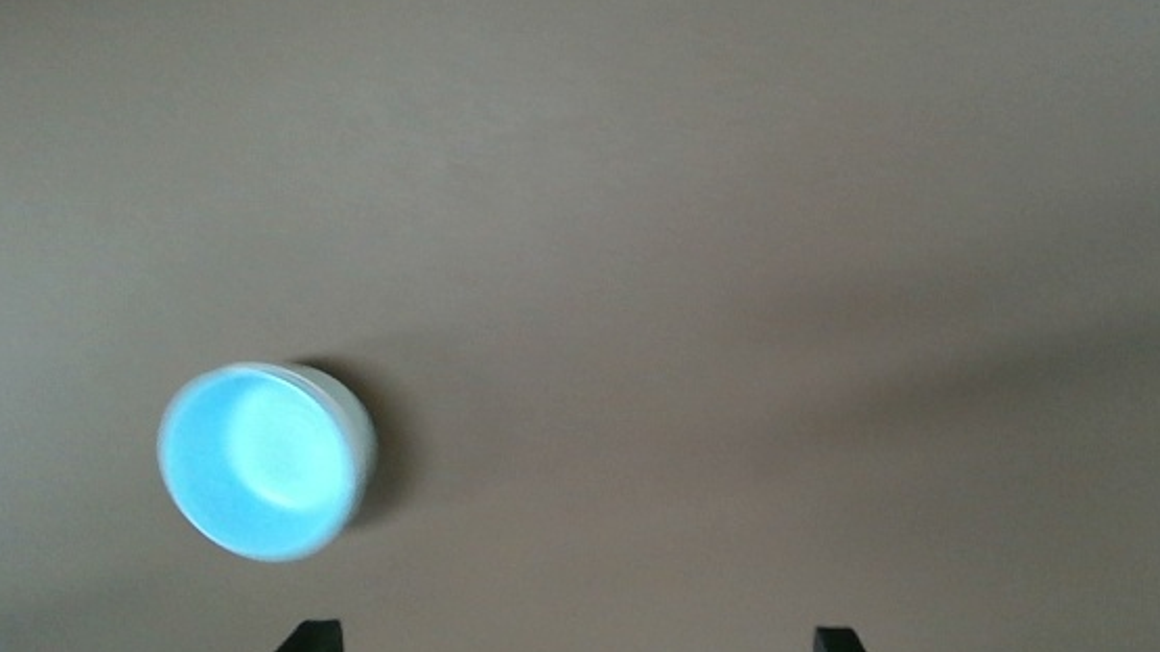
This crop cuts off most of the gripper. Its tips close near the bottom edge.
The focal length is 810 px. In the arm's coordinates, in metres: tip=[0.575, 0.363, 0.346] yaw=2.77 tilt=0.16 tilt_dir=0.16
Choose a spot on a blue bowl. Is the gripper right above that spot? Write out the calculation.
Blue bowl: at (264, 444)
Going straight down, the gripper lands at: (692, 336)
Gap right in the image: about -0.278 m
Gap up in the image: about -0.070 m
Image right, in the arm's axes = (cos(yaw), sin(yaw)) = (cos(2.77), sin(2.77)) = (-0.932, 0.363)
Image up, in the arm's axes = (-sin(yaw), cos(yaw)) = (-0.363, -0.932)
Move = gap right * image right + gap up * image up = -0.278 * (-0.932, 0.363) + (-0.070) * (-0.363, -0.932) = (0.285, -0.036) m
Goal = tip + move = (0.575, 0.363) + (0.285, -0.036) = (0.860, 0.327) m
Length of the move = sqrt(0.285^2 + (-0.036)^2) = 0.287 m
Lined up (within 0.02 m)? 0.287 >= 0.02, so no
